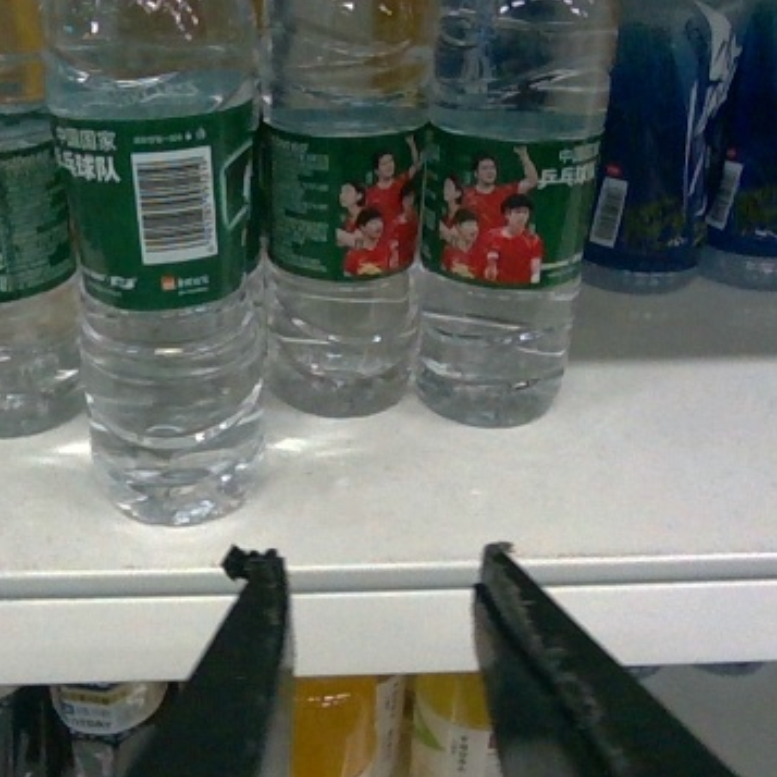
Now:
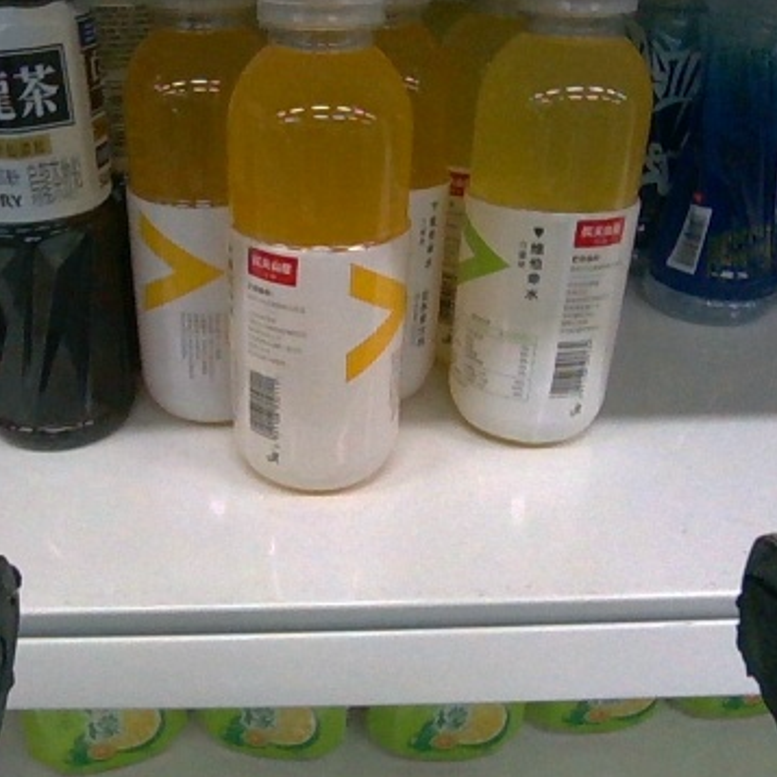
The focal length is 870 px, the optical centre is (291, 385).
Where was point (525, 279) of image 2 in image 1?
[456, 759]
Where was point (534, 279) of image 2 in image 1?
[462, 760]
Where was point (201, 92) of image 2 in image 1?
hidden
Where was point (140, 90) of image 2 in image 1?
hidden
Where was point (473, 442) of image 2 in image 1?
out of view
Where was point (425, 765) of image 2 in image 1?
out of view
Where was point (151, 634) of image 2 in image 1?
out of view
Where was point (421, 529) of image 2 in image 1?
out of view
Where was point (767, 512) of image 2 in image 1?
out of view
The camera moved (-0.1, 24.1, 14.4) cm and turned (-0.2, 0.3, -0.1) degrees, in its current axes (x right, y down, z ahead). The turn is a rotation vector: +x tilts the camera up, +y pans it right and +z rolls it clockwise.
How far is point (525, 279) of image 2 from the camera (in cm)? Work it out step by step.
In image 1: (456, 759)
Lens distortion: small
With the camera's turn undone = (456, 759) rotated by (0.2, -0.3, 0.1) degrees = (450, 755)
Disparity in y = 755 - 279 = 476 px
Pixels from centre = 755 - 385 = 370 px
Depth = (focal length * move down - pixels from centre * move ahead) / disparity = (870 * 24.1 - 370 * 14.4) / 476 = (20967 - 5328) / 476 = 15639 / 476 = 32.9 cm
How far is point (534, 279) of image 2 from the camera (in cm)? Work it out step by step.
In image 1: (462, 760)
Lens distortion: small
With the camera's turn undone = (462, 760) rotated by (0.2, -0.3, 0.1) degrees = (456, 756)
Disparity in y = 756 - 279 = 477 px
Pixels from centre = 756 - 385 = 371 px
Depth = (focal length * move down - pixels from centre * move ahead) / disparity = (870 * 24.1 - 371 * 14.4) / 477 = (20967 - 5342.4) / 477 = 15624.6 / 477 = 32.8 cm
